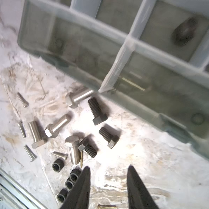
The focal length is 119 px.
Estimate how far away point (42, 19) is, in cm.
18.2
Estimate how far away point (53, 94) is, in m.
0.23
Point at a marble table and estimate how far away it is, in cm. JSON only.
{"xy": [125, 119], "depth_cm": 19.4}
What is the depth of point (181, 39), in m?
0.14
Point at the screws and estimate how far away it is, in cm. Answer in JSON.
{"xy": [97, 111], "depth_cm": 19.0}
